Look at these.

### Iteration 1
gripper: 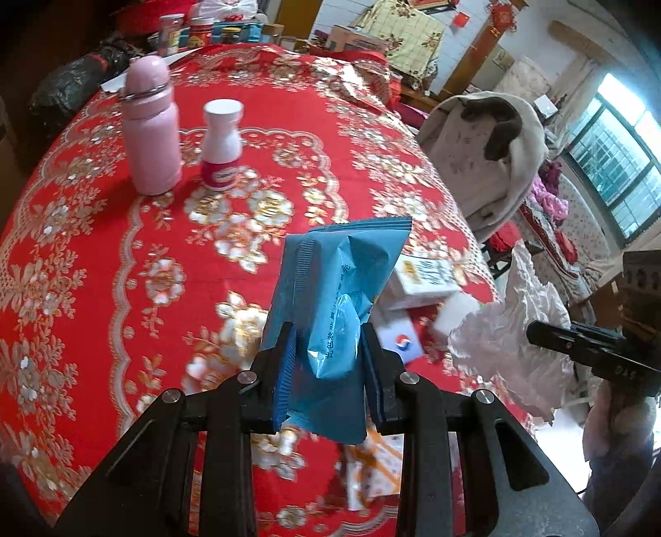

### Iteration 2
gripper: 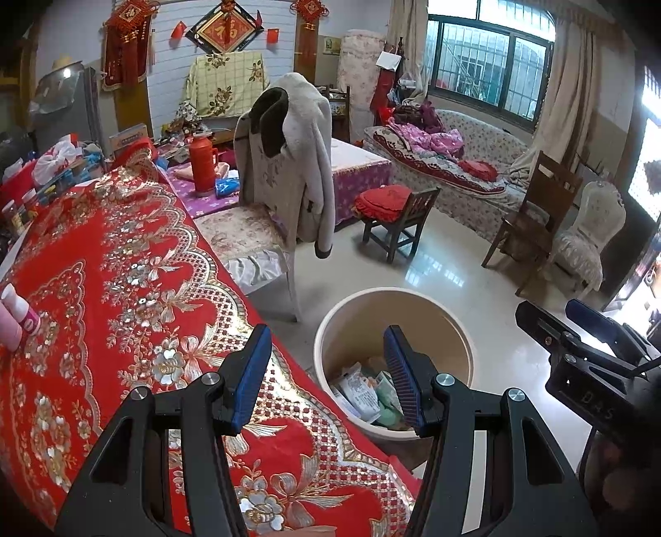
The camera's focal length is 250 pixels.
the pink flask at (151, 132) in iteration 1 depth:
185 mm.
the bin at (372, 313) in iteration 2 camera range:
473 mm.
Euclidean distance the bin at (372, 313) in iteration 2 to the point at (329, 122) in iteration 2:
563 mm.
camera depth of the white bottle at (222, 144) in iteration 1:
237 mm.
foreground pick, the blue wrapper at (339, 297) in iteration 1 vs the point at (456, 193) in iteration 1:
The blue wrapper at (339, 297) in iteration 1.
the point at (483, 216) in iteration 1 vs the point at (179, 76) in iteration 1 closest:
The point at (179, 76) in iteration 1.
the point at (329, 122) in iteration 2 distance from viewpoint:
667 mm.
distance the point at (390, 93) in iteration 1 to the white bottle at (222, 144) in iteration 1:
599 mm.
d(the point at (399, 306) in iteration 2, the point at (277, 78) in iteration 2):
3195 mm.
